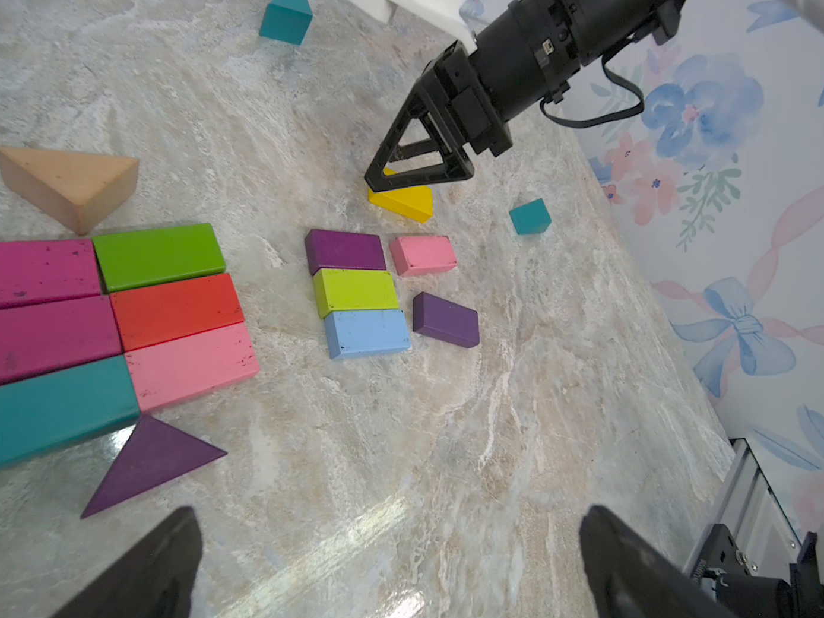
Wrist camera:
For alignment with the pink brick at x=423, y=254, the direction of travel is right.
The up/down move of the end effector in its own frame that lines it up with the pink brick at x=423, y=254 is 35 mm down.
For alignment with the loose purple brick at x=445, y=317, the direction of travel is right.
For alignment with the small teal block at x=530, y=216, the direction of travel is right.
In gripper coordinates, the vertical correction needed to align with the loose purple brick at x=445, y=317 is 74 mm down.
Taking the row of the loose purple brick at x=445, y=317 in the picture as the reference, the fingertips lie below it.
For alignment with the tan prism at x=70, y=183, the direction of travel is left.
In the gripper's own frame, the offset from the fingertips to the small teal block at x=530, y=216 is 158 mm right, 44 mm down and 386 mm forward.
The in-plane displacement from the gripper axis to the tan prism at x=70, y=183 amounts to 157 mm left and 46 mm up.
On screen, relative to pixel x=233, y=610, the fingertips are higher.
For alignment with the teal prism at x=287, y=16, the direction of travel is left.
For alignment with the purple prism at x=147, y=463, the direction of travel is left.
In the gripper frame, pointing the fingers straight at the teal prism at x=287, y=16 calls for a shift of 89 mm left and 133 mm up.
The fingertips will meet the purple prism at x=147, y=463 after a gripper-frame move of 106 mm left, 50 mm down and 60 mm forward.
